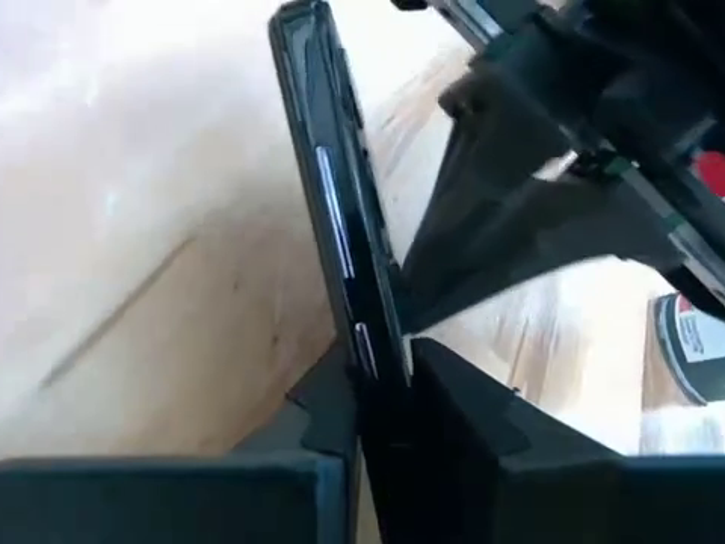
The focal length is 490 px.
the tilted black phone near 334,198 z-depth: 8 cm
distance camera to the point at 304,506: 4 cm
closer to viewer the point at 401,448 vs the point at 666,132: the point at 401,448
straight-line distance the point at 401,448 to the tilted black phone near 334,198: 4 cm
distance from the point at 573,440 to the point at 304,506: 4 cm
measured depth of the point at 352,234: 8 cm
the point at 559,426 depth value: 7 cm
